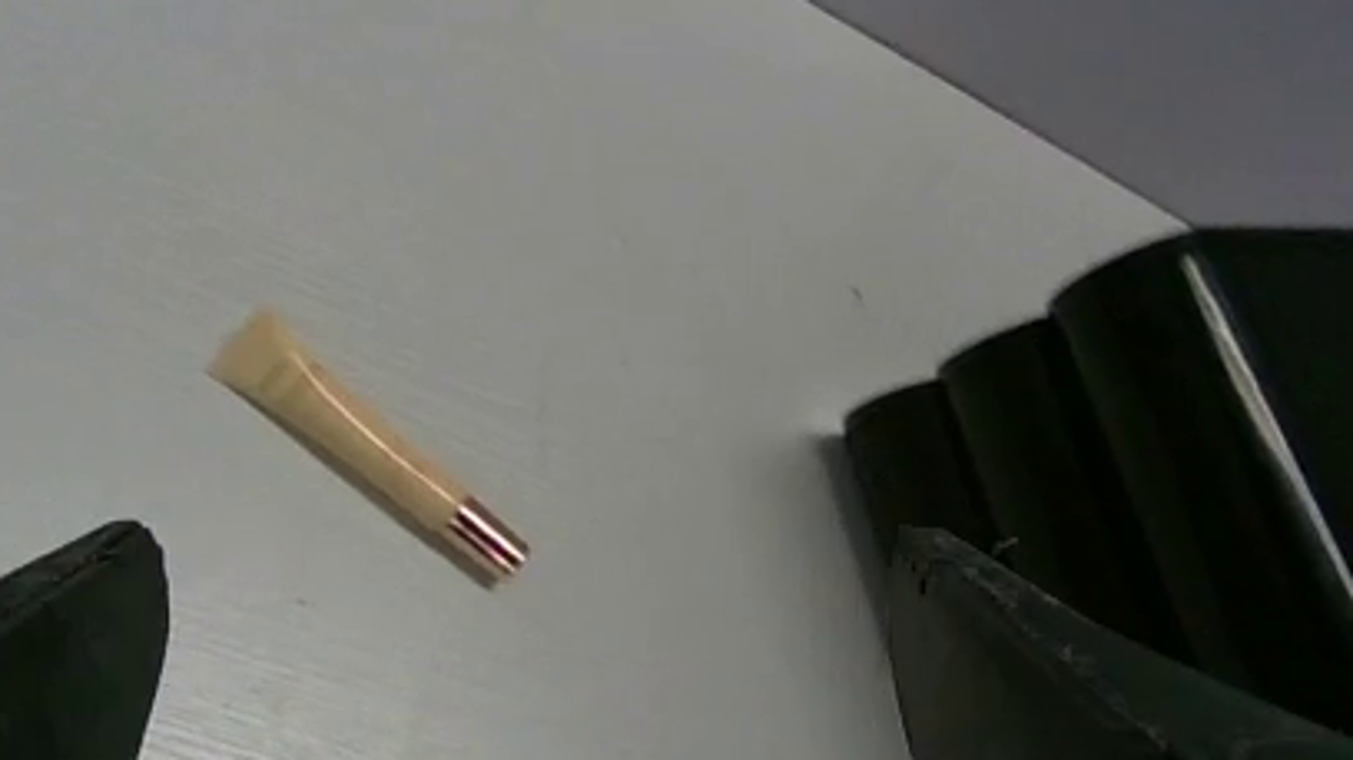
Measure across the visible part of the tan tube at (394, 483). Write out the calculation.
Actual span ≈ 12.5 cm
Edges: (236, 337), (497, 578)
Span in the image = sqrt((497 - 236)^2 + (578 - 337)^2) = 355 px
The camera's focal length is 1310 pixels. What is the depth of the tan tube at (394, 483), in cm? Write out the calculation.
Depth = focal length * actual span / span in the image = 1310 * 12.5 / 355 = 46.1 cm
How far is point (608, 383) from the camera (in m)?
0.521
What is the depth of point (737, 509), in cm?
52.4
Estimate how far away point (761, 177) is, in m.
0.608
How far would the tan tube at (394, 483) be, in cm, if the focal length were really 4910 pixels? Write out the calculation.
Depth = focal length * actual span / span in the image = 4910 * 12.5 / 355 = 172.9 cm
